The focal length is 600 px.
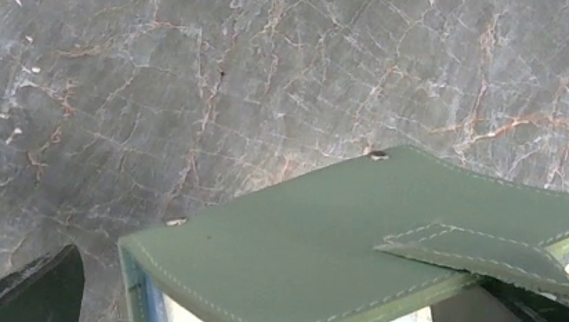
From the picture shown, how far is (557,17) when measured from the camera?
14.95 inches

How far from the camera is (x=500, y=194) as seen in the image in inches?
6.00

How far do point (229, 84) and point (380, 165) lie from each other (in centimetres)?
14.4

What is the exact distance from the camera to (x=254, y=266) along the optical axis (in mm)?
130

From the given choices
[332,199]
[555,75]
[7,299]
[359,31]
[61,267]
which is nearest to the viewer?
[7,299]

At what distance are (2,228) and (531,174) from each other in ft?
0.95

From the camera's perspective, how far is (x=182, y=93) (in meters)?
0.31

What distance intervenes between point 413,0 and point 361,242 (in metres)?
0.25

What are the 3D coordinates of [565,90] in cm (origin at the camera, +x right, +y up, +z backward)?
(17.1, 4.3, -37.3)

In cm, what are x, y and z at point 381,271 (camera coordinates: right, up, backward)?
(1.9, -2.2, -11.9)

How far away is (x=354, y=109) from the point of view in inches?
13.05

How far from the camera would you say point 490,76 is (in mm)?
359

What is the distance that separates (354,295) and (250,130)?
0.685 feet

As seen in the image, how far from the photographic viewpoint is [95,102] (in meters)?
0.29

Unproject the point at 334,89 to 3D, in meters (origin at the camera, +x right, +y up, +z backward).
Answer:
(0.027, 0.039, -0.330)

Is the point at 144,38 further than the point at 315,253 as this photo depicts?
Yes

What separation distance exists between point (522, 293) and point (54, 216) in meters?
0.23

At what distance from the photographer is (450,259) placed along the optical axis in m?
0.12

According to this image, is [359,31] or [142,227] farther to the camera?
[359,31]

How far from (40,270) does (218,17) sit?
22.1cm

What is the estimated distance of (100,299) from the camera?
0.28m

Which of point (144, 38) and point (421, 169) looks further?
point (144, 38)

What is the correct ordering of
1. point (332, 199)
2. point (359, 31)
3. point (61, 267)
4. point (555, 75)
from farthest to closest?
point (555, 75), point (359, 31), point (332, 199), point (61, 267)
